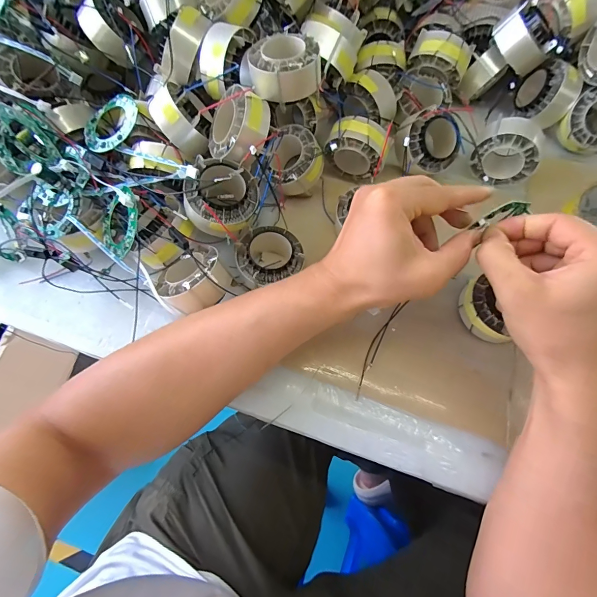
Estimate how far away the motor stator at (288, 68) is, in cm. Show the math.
Endpoints: (247, 66), (321, 66)
Physical span ≈ 6.9 cm
Span in pixels = 321 - 247 = 74 px
Focal length ≈ 350 px
Distance from the camera = focal length × physical span / span in pixels = 350 × 6.9 / 74 = 32.6 cm
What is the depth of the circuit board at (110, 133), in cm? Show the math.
Endpoints: (87, 147), (136, 103)
Physical span ≈ 6.7 cm
Span in pixels = √((136 - 87)² + (147 - 103)²) = 66 px
Distance from the camera = focal length × physical span / span in pixels = 350 × 6.7 / 66 = 35.5 cm
